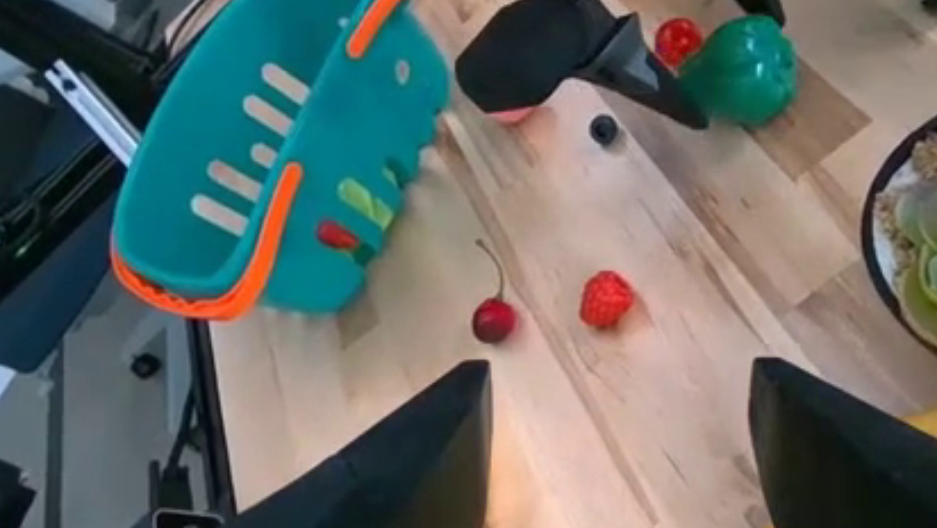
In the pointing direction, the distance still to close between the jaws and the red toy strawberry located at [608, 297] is 22.2cm.
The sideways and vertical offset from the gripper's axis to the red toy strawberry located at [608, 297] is 1.2cm right and 8.0cm down.
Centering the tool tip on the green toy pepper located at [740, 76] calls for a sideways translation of 7.1cm right.
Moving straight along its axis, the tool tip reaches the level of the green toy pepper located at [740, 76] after 24.3cm.
